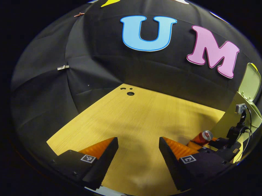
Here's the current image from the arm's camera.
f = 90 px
depth excess of the spot at pixel (76, 86) over the spot at pixel (196, 92) (inches): 6.6
more distant of the spot at pixel (104, 47) / the can at (203, 136): spot at pixel (104, 47)
which nearer the spot at pixel (174, 126) or the spot at pixel (191, 103): spot at pixel (174, 126)
depth at the spot at pixel (82, 61) (inches): 22.9
the spot at pixel (89, 75) depth from viewpoint (inches): 25.9
the spot at pixel (82, 61) to the can at (203, 136) straight line (inches): 35.5
